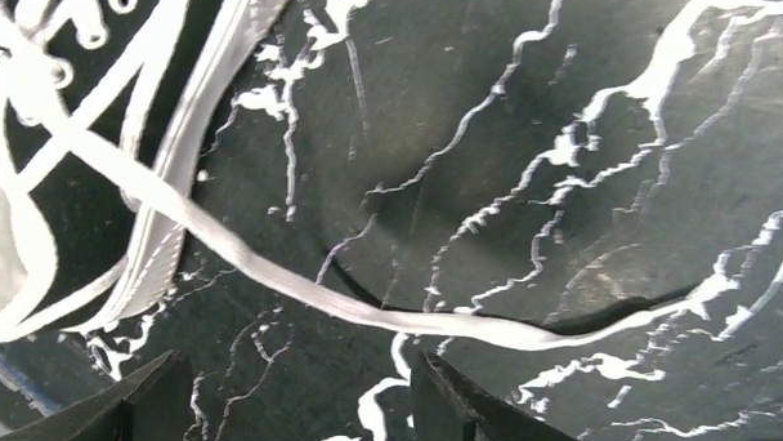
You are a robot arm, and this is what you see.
the shoe at pixel <54, 258> offset from gripper (L/R) = left 0.08 meters
range to the shoe at pixel <54, 258> = 0.19 meters
